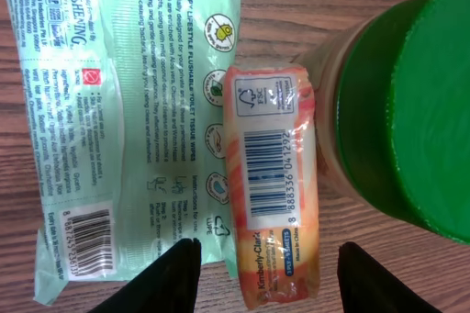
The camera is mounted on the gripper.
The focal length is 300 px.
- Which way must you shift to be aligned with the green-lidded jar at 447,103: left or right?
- Looks like right.
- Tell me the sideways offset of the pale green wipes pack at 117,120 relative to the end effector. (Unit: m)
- I'd say 0.052 meters to the left.
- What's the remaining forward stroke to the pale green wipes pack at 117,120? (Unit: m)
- Around 0.023 meters to go.
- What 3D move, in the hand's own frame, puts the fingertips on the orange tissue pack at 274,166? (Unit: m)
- About 0.001 meters to the right, 0.030 meters up and 0.004 meters forward.
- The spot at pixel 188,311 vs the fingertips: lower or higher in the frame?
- The spot at pixel 188,311 is lower in the frame.
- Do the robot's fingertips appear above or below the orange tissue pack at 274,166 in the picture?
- The robot's fingertips appear below the orange tissue pack at 274,166 in the picture.
